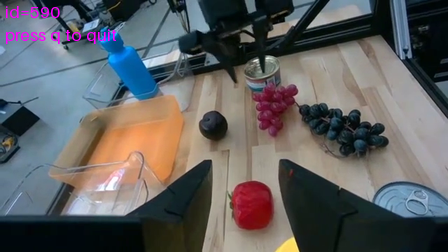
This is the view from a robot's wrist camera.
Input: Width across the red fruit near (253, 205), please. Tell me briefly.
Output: Looks like 5.8 cm.
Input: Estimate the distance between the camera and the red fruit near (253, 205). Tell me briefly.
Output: Estimated at 30.4 cm.
